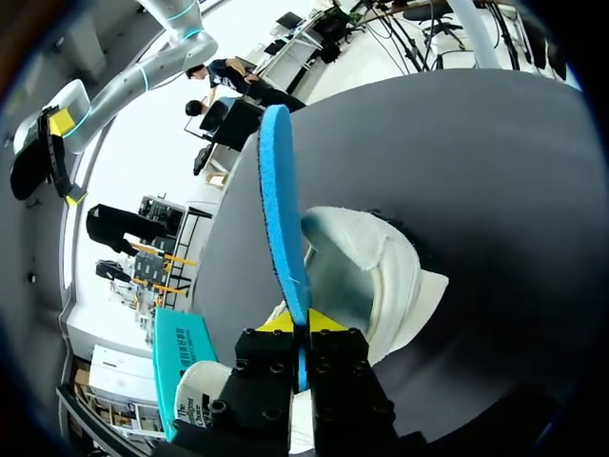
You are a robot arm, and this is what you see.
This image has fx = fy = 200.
The extra depth of the surface at (156, 241) over the surface at (403, 218) is 192 centimeters.
Checking the insole at (278, 209) against the surface at (214, 274), the farther from the camera turns out to be the surface at (214, 274).
The surface at (147, 260) has a depth from the camera of 205 centimeters.
The picture puts the surface at (366, 81) at a depth of 159 centimeters.
In camera coordinates, the surface at (217, 185) has a depth of 230 centimeters.
